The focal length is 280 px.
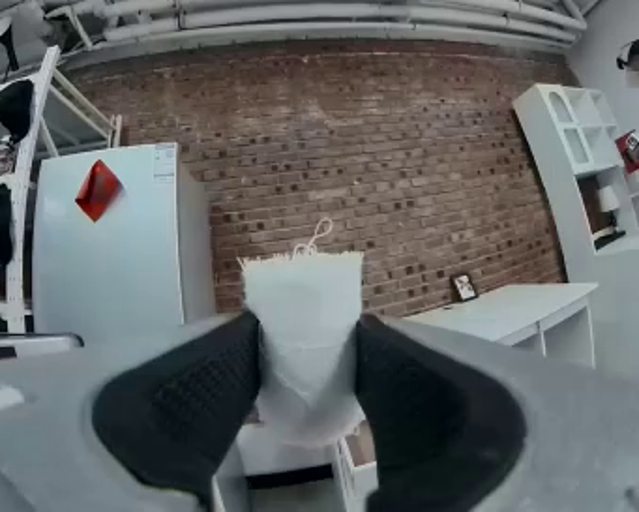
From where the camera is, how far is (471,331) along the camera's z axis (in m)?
1.02

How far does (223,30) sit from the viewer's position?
1.21 metres

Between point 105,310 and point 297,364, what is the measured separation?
2.839 ft

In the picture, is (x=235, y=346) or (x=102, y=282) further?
(x=102, y=282)

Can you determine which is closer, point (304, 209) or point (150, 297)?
point (150, 297)

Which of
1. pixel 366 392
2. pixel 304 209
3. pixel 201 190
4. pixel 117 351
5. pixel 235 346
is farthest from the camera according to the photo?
pixel 304 209

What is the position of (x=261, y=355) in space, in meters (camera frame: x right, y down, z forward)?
(-0.023, 0.041, 0.116)

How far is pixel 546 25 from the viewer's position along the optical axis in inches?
55.96

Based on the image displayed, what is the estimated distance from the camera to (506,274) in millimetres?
1549

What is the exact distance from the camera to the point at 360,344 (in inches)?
4.45

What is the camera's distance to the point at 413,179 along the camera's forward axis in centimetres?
150.2

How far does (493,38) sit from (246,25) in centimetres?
191.7

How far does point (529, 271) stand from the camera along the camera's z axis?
1.57m

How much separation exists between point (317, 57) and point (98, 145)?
4.610 feet

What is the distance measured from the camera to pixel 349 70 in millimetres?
1481

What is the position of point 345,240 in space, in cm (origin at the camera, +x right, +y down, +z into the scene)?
(13.3, -7.3, 144.4)

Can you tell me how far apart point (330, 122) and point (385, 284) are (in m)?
0.93

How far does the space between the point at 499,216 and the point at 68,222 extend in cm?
206.5

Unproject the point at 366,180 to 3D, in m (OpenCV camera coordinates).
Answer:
(0.255, -0.395, 1.468)

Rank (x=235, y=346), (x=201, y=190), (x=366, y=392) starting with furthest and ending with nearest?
(x=201, y=190) > (x=366, y=392) > (x=235, y=346)

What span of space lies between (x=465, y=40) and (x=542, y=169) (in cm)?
113.4

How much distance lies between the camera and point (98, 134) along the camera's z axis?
3.706 ft

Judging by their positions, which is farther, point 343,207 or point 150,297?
point 343,207
